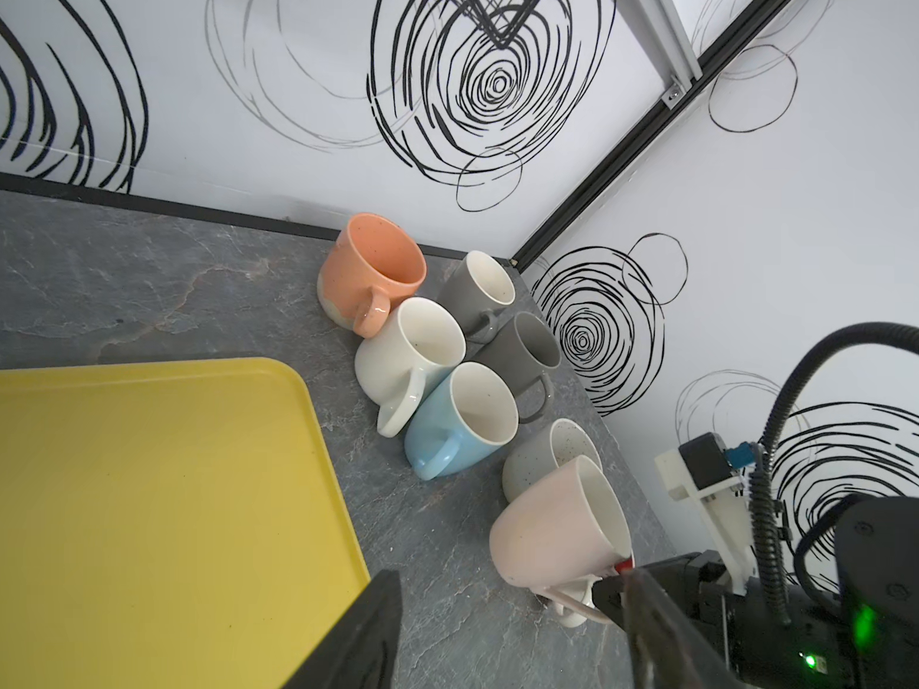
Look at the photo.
**Question:** A hand reaching in from which edge of the photo is more likely to knock the yellow tray at column 157, row 561, left or right?
**Answer:** Left.

**Question:** If the photo were rotated 90 degrees clockwise, which would be further left: the handle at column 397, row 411 or the orange mug at column 358, row 263?
**Answer:** The handle.

**Question:** Would a sideways shift to the camera's left take the gripper away from or toward the handle?
**Answer:** Toward.

